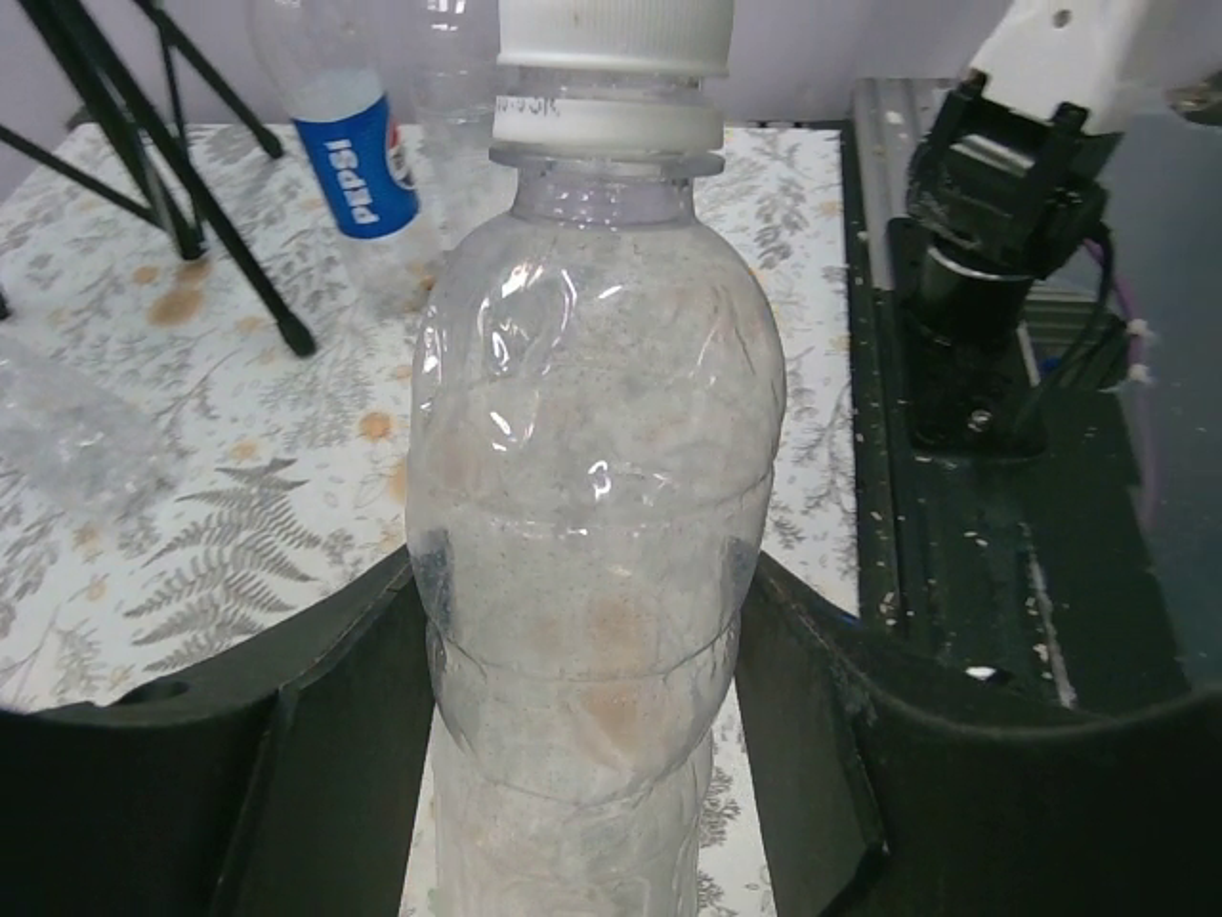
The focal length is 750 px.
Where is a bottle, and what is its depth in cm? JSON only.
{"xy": [600, 377], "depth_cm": 9.4}
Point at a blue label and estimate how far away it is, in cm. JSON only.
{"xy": [358, 157], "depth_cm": 41.8}
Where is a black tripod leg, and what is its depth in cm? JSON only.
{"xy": [104, 56], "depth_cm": 39.6}
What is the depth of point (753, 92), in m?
0.650
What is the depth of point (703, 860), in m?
0.301
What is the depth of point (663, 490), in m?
0.097
